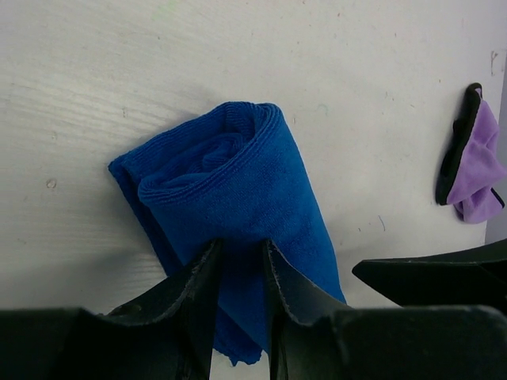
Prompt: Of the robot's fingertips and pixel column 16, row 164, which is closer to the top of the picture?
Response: Pixel column 16, row 164.

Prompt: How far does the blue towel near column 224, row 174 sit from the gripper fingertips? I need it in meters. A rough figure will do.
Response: 0.04 m.

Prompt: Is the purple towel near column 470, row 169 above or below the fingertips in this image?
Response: Above.

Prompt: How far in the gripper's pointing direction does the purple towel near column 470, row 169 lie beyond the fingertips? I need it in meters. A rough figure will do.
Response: 0.21 m.

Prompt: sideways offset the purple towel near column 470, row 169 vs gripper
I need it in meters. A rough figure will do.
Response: 0.29 m right.

